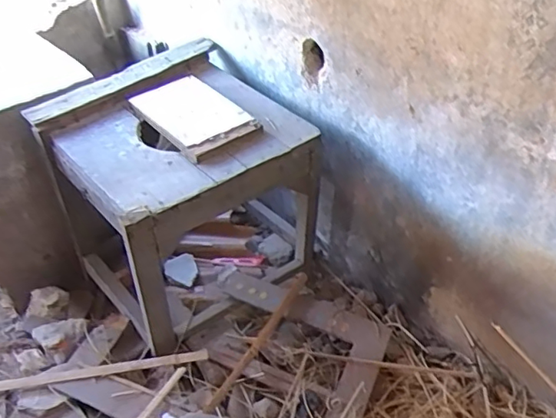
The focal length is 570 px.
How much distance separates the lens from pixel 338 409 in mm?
1067

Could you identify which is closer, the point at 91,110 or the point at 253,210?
the point at 91,110

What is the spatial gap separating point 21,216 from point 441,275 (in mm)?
902

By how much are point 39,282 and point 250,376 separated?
564mm

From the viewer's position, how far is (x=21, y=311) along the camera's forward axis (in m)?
1.321

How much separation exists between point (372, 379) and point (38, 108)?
0.854 meters

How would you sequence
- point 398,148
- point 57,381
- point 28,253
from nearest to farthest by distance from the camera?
1. point 398,148
2. point 57,381
3. point 28,253

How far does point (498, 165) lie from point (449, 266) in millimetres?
258

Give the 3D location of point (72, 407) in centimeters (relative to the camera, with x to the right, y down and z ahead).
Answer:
(-40.2, 38.8, 110.5)

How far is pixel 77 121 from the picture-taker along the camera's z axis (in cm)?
114.1

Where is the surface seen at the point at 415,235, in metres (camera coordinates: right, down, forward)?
(0.269, 0.052, 1.109)

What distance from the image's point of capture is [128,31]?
1.471 metres

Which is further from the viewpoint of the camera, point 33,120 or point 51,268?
point 51,268

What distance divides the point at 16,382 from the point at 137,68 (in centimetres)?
69.3

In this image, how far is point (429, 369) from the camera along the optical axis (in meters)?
1.122

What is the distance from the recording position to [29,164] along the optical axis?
1152 mm

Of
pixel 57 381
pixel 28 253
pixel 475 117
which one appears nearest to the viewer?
pixel 475 117

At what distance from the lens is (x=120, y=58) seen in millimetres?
1609

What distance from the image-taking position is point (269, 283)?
1280mm

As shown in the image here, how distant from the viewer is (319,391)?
3.592 feet

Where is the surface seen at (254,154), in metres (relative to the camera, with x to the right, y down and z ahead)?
(-0.043, -0.100, 1.035)

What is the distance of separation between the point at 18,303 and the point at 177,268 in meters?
0.374

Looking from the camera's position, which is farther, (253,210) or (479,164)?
(253,210)
